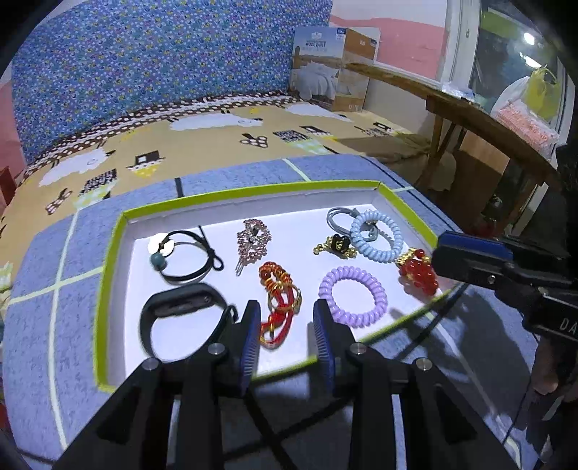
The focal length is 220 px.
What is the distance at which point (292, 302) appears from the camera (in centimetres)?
14.9

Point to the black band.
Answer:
[181, 317]

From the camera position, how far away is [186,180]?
0.834 feet

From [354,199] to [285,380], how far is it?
0.204m

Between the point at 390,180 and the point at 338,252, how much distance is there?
8.19 inches

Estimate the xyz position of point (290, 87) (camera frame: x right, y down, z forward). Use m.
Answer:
(0.033, -1.027, 1.146)

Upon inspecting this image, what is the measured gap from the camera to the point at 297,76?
3.462 ft

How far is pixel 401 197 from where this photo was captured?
285mm

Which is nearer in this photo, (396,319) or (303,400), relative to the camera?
(303,400)

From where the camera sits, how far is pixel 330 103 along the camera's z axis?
99.5cm

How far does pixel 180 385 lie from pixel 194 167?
0.457 metres

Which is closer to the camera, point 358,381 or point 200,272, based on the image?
point 358,381

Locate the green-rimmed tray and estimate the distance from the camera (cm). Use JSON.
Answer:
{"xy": [111, 255], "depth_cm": 13.0}

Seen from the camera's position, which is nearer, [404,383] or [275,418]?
[404,383]

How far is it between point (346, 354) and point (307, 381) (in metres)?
0.059

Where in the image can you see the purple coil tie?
(353,295)

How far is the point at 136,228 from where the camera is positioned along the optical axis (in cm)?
17.2

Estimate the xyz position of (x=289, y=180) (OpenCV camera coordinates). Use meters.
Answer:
(0.005, -0.086, 0.271)

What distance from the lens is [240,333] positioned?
3.54 inches

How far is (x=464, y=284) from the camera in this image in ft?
0.600
